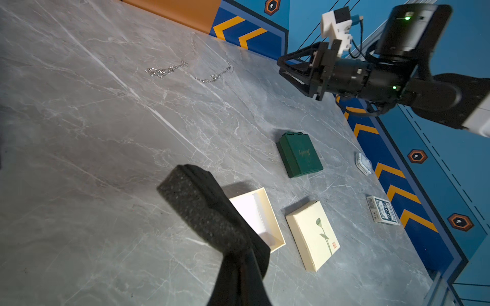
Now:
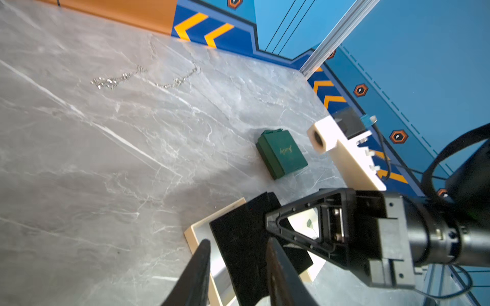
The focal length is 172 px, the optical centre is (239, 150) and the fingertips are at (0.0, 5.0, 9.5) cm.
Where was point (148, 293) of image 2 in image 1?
[181, 249]
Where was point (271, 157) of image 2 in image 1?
[290, 157]
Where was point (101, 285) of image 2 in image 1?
[148, 235]
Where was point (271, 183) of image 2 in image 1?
[287, 180]
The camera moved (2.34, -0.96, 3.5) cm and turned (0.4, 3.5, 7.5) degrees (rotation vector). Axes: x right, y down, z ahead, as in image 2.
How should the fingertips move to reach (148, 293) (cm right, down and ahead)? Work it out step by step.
In image 1: (181, 249)
Lens distortion: small
With the camera's turn undone = (181, 249) rotated by (-0.4, -3.5, -7.5) degrees = (183, 260)
Parallax in x = 183 − 148 = 35 px
Pixels from centre = 183 − 239 = -56 px
Depth = (focal length × move right − pixels from centre × move ahead) ÷ parallax = (172 × 2.34 − (-56) × 3.5) ÷ 35 = (402.48 − (-196)) ÷ 35 = 598.48 ÷ 35 = 17.1 cm
Right of the camera ≈ -9.1 cm
Down from the camera ≈ 13.4 cm
From the fingertips = (right, down, depth) − fingertips = (-9.1, 13.4, 17.1) − (0.0, 5.0, 9.5) = (-9.1, 8.4, 7.6) cm
Between the fingers? no
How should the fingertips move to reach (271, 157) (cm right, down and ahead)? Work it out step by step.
In image 1: (290, 157)
Lens distortion: small
With the camera's turn undone = (290, 157) rotated by (-0.4, -3.5, -7.5) degrees = (279, 152)
Parallax in x = 279 − 271 = 8 px, too small to triangulate
Estimated depth ≈ 33.2 cm
Right of the camera = (x − centre x) × depth ÷ focal length = (271 − 239) × 33.2 ÷ 172 = 6.2 cm
Down from the camera = (y − centre y) × depth ÷ focal length = (157 − 150) × 33.2 ÷ 172 = 1.4 cm
From the fingertips = (right, down, depth) − fingertips = (6.2, 1.4, 33.2) − (0.0, 5.0, 9.5) = (6.2, -3.6, 23.7) cm
Between the fingers? no
